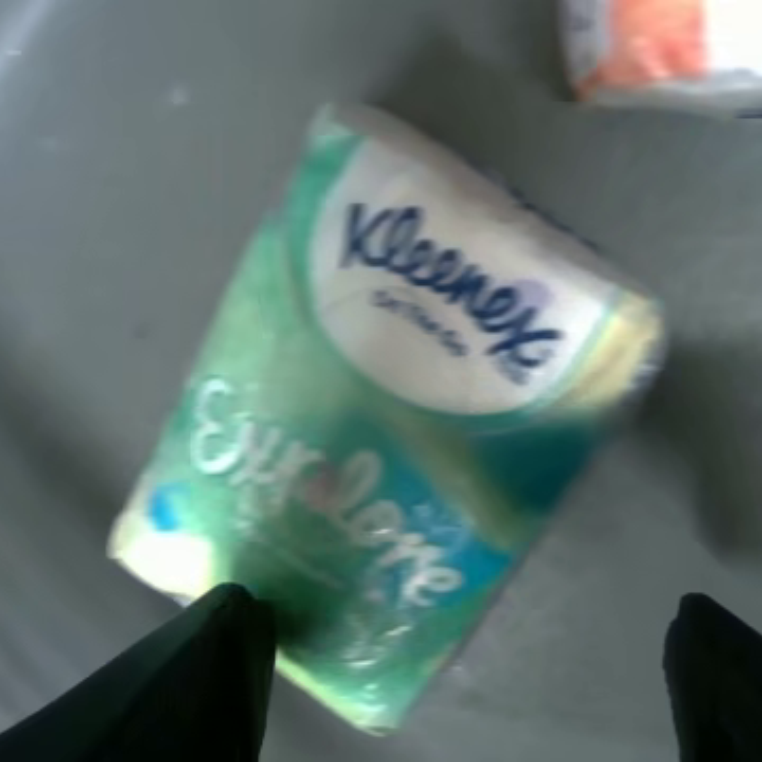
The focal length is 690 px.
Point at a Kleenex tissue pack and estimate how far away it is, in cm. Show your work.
Position in the image: (430, 352)
Endpoints: (249, 588), (517, 199)
Span in the image = √((517 - 249)² + (588 - 199)²) = 472 px
Actual span ≈ 6.3 cm
Distance from the camera = focal length · actual span / span in the image = 690 · 6.3 / 472 = 9.2 cm
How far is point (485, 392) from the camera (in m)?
0.083
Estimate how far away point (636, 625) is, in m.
0.117
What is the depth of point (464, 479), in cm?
8.6
